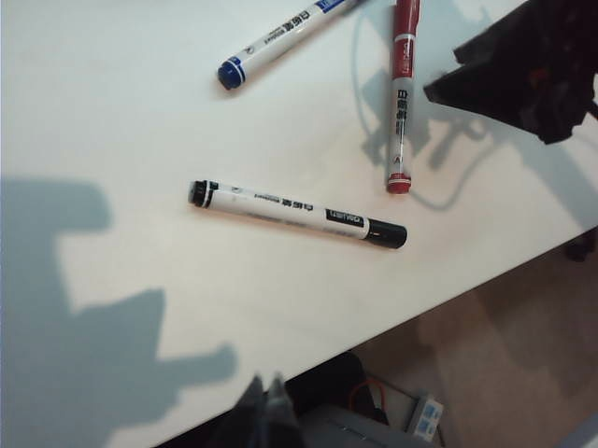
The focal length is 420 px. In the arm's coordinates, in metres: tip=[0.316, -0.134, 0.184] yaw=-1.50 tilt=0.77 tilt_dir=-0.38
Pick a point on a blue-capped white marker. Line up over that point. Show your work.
Blue-capped white marker: at (266, 49)
Going straight down, the gripper lands at: (178, 335)
Error right in the image ≈ 0.036 m
Error up in the image ≈ 0.172 m
Image right, in the arm's axes = (cos(yaw), sin(yaw)) = (cos(-1.50), sin(-1.50)) = (0.071, -0.997)
Image up, in the arm's axes = (-sin(yaw), cos(yaw)) = (0.997, 0.071)
Move = error right × image right + error up × image up = 0.036 × (0.071, -0.997) + 0.172 × (0.997, 0.071) = (0.174, -0.024) m
New position = tip + move = (0.316, -0.134) + (0.174, -0.024) = (0.490, -0.158) m
Length of the move = √(0.174² + (-0.024)²) = 0.176 m
Lined up before moving (within 0.02 m)? 0.176 ≥ 0.02, so no
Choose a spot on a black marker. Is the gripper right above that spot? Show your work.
Black marker: at (208, 195)
Going straight down, the gripper lands at: (178, 335)
Error right in the image ≈ 0.008 m
Error up in the image ≈ 0.077 m
Image right, in the arm's axes = (cos(yaw), sin(yaw)) = (cos(-1.50), sin(-1.50)) = (0.071, -0.997)
Image up, in the arm's axes = (-sin(yaw), cos(yaw)) = (0.997, 0.071)
Move = error right × image right + error up × image up = 0.008 × (0.071, -0.997) + 0.077 × (0.997, 0.071) = (0.077, -0.003) m
New position = tip + move = (0.316, -0.134) + (0.077, -0.003) = (0.393, -0.137) m
Length of the move = √(0.077² + (-0.003)²) = 0.077 m
Lined up (within 0.02 m)? 0.077 ≥ 0.02, so no
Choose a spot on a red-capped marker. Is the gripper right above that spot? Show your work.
Red-capped marker: at (395, 159)
Going straight down, the gripper lands at: (178, 335)
Error right in the image ≈ 0.137 m
Error up in the image ≈ 0.121 m
Image right, in the arm's axes = (cos(yaw), sin(yaw)) = (cos(-1.50), sin(-1.50)) = (0.071, -0.997)
Image up, in the arm's axes = (-sin(yaw), cos(yaw)) = (0.997, 0.071)
Move = error right × image right + error up × image up = 0.137 × (0.071, -0.997) + 0.121 × (0.997, 0.071) = (0.130, -0.128) m
New position = tip + move = (0.316, -0.134) + (0.130, -0.128) = (0.446, -0.262) m
Length of the move = √(0.130² + (-0.128)²) = 0.182 m
Lined up (within 0.02 m)? 0.182 ≥ 0.02, so no
